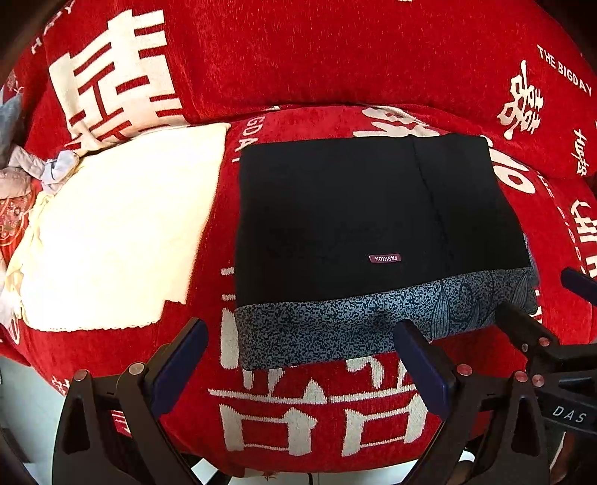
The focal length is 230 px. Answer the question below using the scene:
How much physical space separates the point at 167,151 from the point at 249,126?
0.14 meters

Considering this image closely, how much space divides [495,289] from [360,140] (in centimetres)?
16.8

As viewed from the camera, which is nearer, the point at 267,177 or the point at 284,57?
the point at 267,177

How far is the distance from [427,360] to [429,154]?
0.18 m

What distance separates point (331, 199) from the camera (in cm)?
16.0

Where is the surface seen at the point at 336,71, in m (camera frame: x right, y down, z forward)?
(0.055, -0.278, 0.272)

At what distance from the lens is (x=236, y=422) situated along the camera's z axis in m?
0.15

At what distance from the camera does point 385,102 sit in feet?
1.06

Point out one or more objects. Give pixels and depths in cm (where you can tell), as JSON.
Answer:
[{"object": "cream cloth", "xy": [119, 231], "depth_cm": 23.3}, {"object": "blue-grey speckled leaf-print band", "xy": [373, 320]}, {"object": "pants", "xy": [358, 212], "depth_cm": 15.3}, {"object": "red sofa seat", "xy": [298, 414], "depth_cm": 15.0}]

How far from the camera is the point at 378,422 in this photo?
0.14 metres

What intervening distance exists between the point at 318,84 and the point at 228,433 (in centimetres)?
45.7

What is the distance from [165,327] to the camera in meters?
0.18

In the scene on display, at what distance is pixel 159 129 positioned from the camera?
1.096 feet

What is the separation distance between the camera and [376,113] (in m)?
0.33

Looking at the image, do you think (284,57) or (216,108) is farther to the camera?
(216,108)

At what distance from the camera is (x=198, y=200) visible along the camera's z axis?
248 millimetres

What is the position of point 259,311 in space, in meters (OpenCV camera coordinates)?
(-0.023, 0.032, 0.123)
